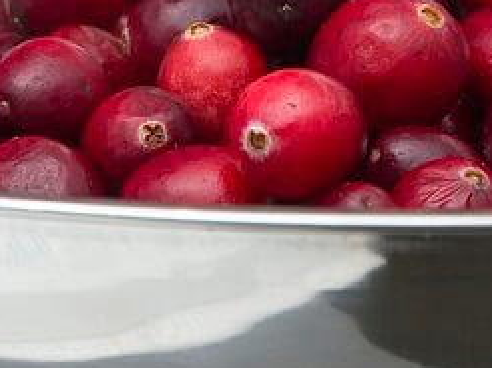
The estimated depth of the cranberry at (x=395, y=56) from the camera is 0.481 meters.
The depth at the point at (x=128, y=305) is 0.429 meters.
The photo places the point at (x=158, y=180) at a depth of 0.467 meters.
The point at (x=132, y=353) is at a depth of 0.435 meters.
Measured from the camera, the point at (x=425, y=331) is 0.428 meters away.
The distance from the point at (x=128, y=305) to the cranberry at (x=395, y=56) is 0.068 meters.
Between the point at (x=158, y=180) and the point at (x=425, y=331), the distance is 0.051 meters.
